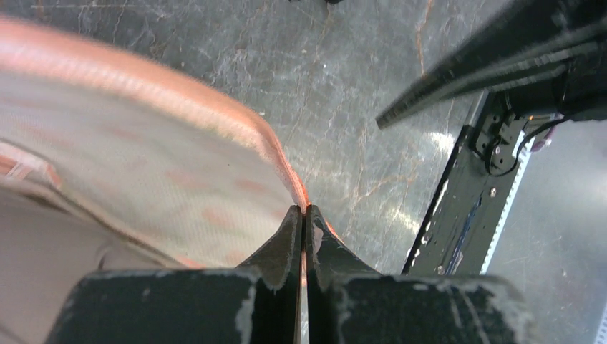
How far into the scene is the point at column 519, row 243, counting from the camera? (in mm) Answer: 438 mm
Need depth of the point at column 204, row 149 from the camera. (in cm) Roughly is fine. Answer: 24 cm
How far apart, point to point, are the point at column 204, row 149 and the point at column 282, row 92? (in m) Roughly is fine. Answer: 0.09 m
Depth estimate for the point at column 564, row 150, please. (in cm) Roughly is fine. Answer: 48 cm
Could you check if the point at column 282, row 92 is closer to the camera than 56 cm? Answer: yes
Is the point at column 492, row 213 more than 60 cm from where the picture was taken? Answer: no
